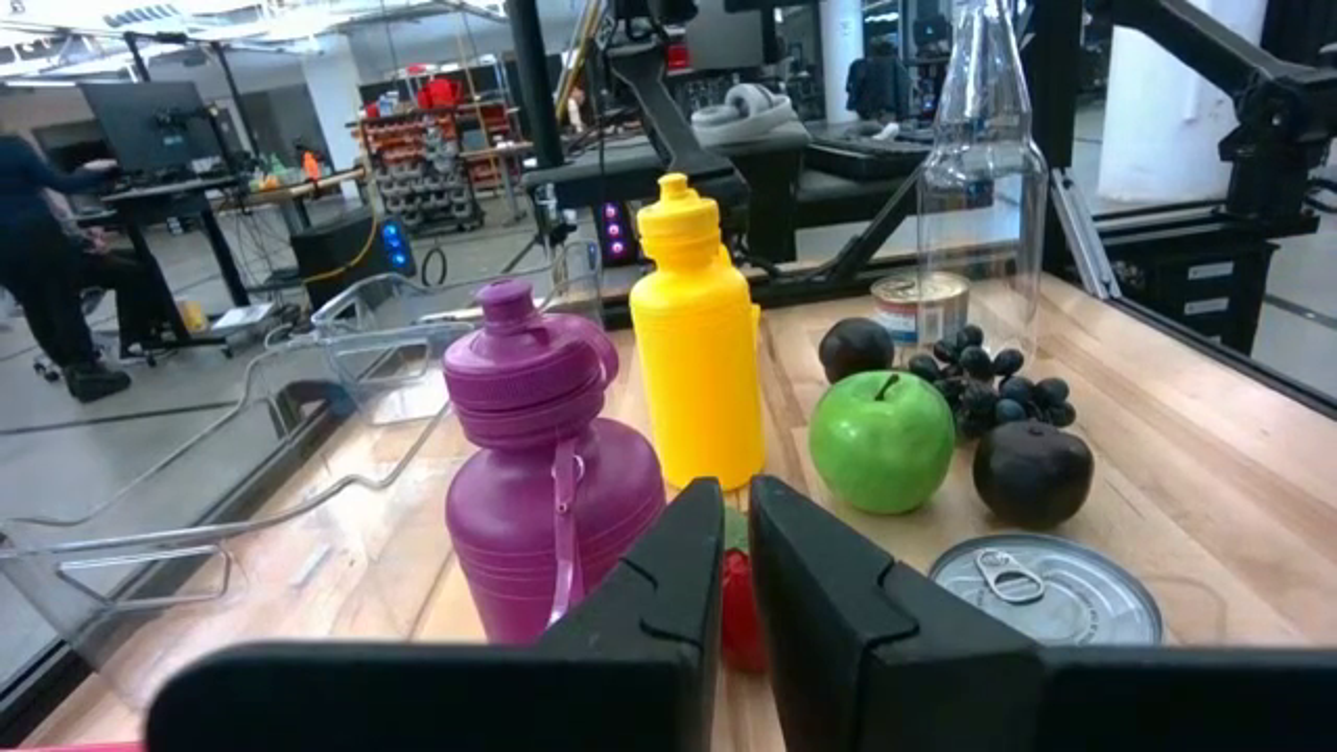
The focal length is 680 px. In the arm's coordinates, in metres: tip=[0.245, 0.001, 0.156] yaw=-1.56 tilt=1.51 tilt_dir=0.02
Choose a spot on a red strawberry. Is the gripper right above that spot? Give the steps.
Red strawberry: at (740, 623)
Where the gripper would land: below the image
Error right in the image: about -0.006 m
Error up in the image: about 0.128 m
Image right, in the arm's axes = (cos(yaw), sin(yaw)) = (cos(-1.56), sin(-1.56)) = (0.011, -1.000)
Image up, in the arm's axes = (-sin(yaw), cos(yaw)) = (1.000, 0.011)
Move = error right * image right + error up * image up = -0.006 * (0.011, -1.000) + 0.128 * (1.000, 0.011) = (0.128, 0.007) m
Target = tip + move = (0.245, 0.001) + (0.128, 0.007) = (0.373, 0.008) m
Distance to move = sqrt(0.128^2 + 0.007^2) = 0.128 m
Lined up (within 0.02 m)? 0.128 >= 0.02, so no
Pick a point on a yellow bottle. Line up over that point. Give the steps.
Yellow bottle: at (694, 312)
Where the gripper would land: below the image
Error right in the image: about -0.008 m
Error up in the image: about 0.272 m
Image right, in the arm's axes = (cos(yaw), sin(yaw)) = (cos(-1.56), sin(-1.56)) = (0.011, -1.000)
Image up, in the arm's axes = (-sin(yaw), cos(yaw)) = (1.000, 0.011)
Move = error right * image right + error up * image up = -0.008 * (0.011, -1.000) + 0.272 * (1.000, 0.011) = (0.272, 0.011) m
Target = tip + move = (0.245, 0.001) + (0.272, 0.011) = (0.517, 0.012) m
Distance to move = sqrt(0.272^2 + 0.011^2) = 0.272 m
Lined up already (within 0.02 m)? 0.272 >= 0.02, so no
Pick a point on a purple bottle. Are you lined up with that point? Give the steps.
Purple bottle: at (554, 498)
Where the gripper would land: below the image
Error right in the image: about -0.051 m
Error up in the image: about 0.074 m
Image right, in the arm's axes = (cos(yaw), sin(yaw)) = (cos(-1.56), sin(-1.56)) = (0.011, -1.000)
Image up, in the arm's axes = (-sin(yaw), cos(yaw)) = (1.000, 0.011)
Move = error right * image right + error up * image up = -0.051 * (0.011, -1.000) + 0.074 * (1.000, 0.011) = (0.073, 0.052) m
Target = tip + move = (0.245, 0.001) + (0.073, 0.052) = (0.318, 0.053) m
Distance to move = sqrt(0.073^2 + 0.052^2) = 0.090 m
Lined up (within 0.02 m)? 0.090 >= 0.02, so no
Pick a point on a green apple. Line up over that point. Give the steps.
Green apple: at (884, 429)
Where the gripper would land: below the image
Error right in the image: about 0.083 m
Error up in the image: about 0.227 m
Image right, in the arm's axes = (cos(yaw), sin(yaw)) = (cos(-1.56), sin(-1.56)) = (0.011, -1.000)
Image up, in the arm's axes = (-sin(yaw), cos(yaw)) = (1.000, 0.011)
Move = error right * image right + error up * image up = 0.083 * (0.011, -1.000) + 0.227 * (1.000, 0.011) = (0.228, -0.081) m
Target = tip + move = (0.245, 0.001) + (0.228, -0.081) = (0.473, -0.080) m
Distance to move = sqrt(0.228^2 + (-0.081)^2) = 0.242 m
Lined up already (within 0.02 m)? 0.242 >= 0.02, so no
